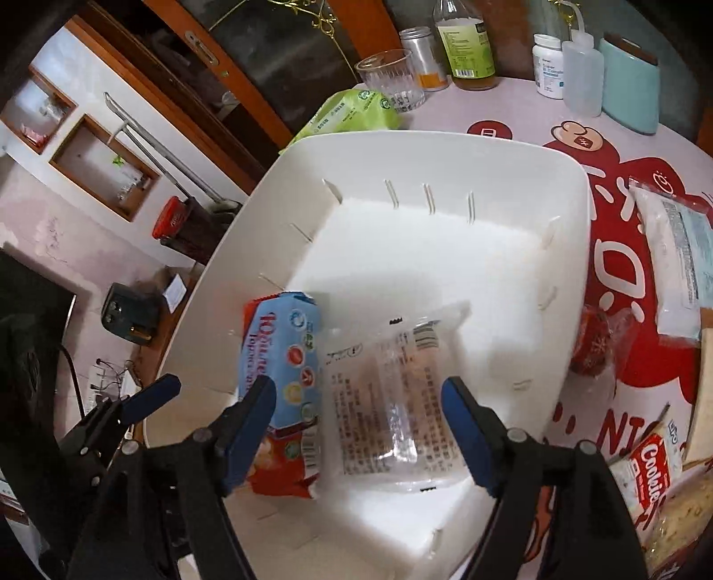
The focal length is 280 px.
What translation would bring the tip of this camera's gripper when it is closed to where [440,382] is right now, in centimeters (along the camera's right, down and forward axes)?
(4.6, 0.6, 1.6)

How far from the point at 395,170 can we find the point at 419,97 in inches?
9.05

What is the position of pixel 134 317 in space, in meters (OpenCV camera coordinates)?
(-1.055, 0.047, 0.974)

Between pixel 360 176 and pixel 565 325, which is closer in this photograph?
pixel 565 325

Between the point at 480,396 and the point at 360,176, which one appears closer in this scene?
the point at 480,396

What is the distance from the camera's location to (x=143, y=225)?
100.9 cm

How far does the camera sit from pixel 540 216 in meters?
0.161

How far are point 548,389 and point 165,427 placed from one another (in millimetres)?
284

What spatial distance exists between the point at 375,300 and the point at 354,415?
0.331 feet

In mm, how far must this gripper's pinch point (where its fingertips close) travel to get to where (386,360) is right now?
36

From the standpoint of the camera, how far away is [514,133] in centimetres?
23.1

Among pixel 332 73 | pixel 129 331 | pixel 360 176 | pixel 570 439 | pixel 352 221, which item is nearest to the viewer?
pixel 570 439

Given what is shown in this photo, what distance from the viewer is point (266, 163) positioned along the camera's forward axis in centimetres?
102.0

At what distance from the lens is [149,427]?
6.76 inches

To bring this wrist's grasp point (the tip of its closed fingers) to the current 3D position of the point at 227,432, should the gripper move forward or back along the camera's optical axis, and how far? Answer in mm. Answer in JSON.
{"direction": "back", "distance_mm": 54}

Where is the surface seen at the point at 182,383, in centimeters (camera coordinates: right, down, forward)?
(-15.6, 6.7, 19.9)

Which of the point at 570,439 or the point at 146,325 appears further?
the point at 146,325

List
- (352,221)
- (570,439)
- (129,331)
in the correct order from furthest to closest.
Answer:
(129,331)
(352,221)
(570,439)

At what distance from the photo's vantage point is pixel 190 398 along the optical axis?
0.209 meters

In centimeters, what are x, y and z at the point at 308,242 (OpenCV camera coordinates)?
(-5.1, -6.7, 27.5)

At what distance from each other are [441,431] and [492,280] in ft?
0.389

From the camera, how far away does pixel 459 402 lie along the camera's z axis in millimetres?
94

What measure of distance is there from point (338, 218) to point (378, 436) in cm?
21.5

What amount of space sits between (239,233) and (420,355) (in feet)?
0.569

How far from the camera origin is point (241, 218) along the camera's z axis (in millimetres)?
207

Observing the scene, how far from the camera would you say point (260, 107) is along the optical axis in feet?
2.000

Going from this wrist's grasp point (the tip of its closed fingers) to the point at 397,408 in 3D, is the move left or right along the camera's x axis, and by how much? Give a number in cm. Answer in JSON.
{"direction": "right", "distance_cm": 2.1}
